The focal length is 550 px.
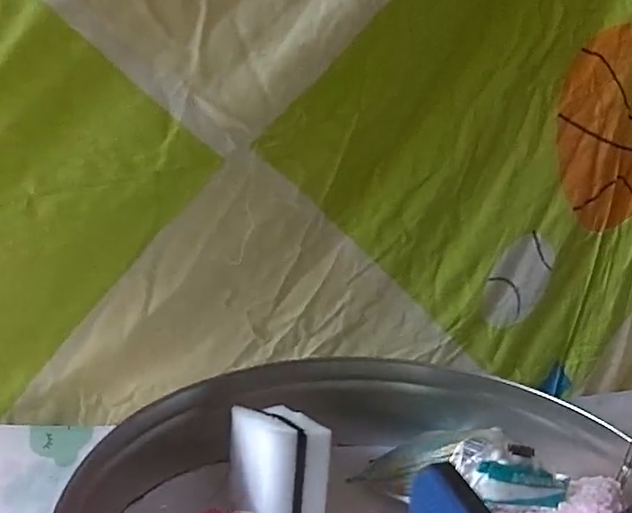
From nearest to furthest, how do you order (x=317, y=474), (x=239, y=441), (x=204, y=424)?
(x=317, y=474)
(x=239, y=441)
(x=204, y=424)

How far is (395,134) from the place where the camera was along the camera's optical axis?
0.329m

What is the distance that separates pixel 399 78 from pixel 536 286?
0.602 feet

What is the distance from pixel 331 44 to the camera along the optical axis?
0.924 ft

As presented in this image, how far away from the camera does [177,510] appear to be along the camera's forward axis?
0.240 m

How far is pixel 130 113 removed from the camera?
0.256m

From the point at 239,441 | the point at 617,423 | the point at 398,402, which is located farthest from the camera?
the point at 617,423

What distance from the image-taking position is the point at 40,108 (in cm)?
23.7

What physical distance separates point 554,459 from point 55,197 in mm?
310

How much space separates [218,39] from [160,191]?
86 millimetres

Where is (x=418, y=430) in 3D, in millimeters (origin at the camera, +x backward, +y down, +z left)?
(-317, 102, -65)

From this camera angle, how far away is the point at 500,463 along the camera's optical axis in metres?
0.194

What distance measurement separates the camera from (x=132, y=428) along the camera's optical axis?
21.6cm

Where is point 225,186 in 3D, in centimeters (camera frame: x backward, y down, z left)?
(-29.5, -3.8, 4.9)

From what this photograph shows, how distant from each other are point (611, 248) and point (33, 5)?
1.405 ft

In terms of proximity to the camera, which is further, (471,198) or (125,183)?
(471,198)

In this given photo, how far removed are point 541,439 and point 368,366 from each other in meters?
0.112

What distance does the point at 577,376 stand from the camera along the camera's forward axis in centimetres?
42.7

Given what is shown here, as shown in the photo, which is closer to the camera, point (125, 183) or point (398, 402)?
point (125, 183)

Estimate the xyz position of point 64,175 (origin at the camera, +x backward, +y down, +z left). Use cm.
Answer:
(-25.4, -4.4, 12.5)

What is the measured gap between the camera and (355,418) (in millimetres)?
314

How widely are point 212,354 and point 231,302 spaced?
0.123 feet

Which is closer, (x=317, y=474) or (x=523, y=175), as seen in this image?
(x=317, y=474)
